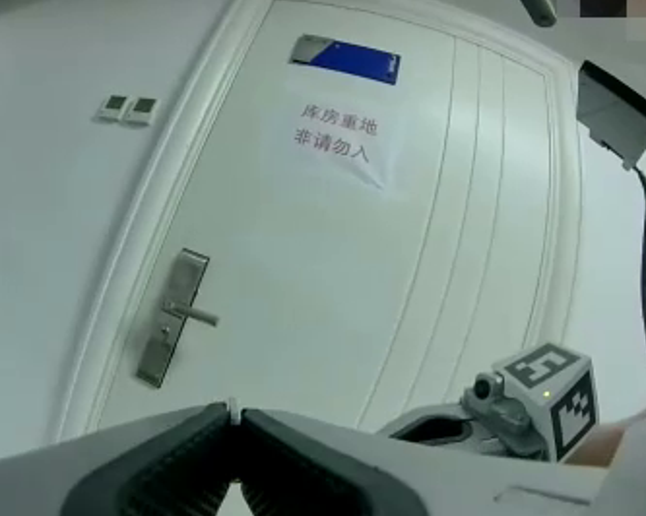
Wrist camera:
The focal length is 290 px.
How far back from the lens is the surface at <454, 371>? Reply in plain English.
The camera is separated from the surface at <454, 371> by 59.6 cm.

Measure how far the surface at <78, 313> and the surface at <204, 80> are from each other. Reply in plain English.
The distance of the surface at <78, 313> from the surface at <204, 80> is about 70.4 cm.

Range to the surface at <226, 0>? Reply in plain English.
From where the picture was taken, the surface at <226, 0> is about 73.2 cm away.

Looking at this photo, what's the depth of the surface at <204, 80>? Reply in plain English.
The depth of the surface at <204, 80> is 66.6 cm.

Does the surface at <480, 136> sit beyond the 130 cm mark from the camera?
Nope.

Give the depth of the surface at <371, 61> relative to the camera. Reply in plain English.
The estimated depth of the surface at <371, 61> from the camera is 70.3 cm.

